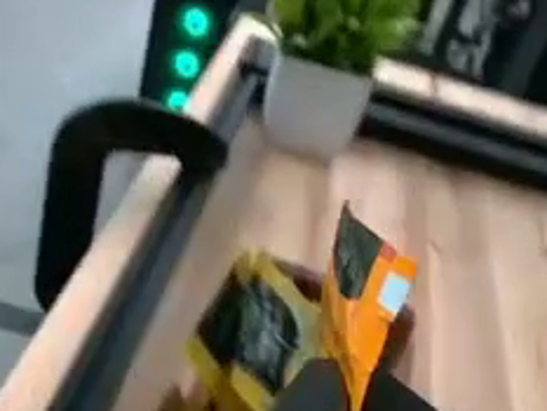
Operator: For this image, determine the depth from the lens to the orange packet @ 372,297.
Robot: 0.104 metres.
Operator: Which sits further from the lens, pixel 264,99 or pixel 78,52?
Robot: Pixel 78,52.
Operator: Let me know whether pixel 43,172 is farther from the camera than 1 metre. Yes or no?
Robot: Yes.
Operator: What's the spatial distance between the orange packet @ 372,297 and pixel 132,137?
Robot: 0.353 metres.
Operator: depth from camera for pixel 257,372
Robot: 0.257 metres.
